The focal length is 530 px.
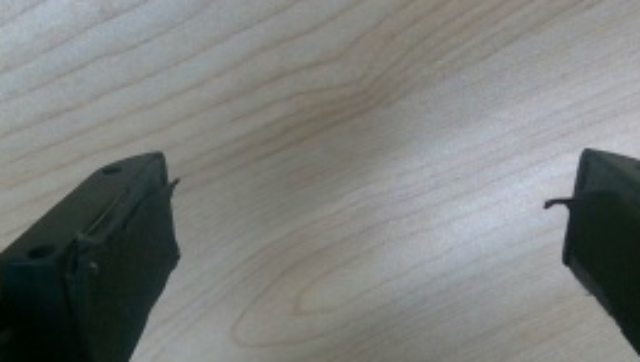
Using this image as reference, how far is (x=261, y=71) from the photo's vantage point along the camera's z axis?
6.09 inches

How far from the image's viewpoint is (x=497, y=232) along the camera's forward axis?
0.165m

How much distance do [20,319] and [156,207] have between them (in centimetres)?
3.2

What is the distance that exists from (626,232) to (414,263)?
8.3 cm

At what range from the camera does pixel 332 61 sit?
0.510ft

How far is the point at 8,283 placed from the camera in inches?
2.75

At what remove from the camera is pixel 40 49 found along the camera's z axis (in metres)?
0.150

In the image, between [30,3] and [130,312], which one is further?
[30,3]

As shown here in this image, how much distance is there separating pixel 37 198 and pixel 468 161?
12.9cm

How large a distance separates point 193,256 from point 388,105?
7.4 cm

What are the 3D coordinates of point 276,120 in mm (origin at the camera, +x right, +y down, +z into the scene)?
(-13, -18, 157)

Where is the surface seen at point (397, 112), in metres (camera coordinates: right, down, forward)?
(0.023, -0.020, 0.158)

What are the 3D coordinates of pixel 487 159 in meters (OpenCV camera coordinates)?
(0.052, -0.007, 0.162)

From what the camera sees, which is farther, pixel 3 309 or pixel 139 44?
pixel 139 44

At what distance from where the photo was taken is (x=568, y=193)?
165mm

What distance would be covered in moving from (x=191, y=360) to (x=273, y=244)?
45 millimetres

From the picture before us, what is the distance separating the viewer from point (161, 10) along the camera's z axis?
0.151m

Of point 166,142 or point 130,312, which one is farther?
point 166,142

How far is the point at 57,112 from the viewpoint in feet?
0.502

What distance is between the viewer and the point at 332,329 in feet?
0.544

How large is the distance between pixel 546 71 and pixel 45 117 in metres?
0.149
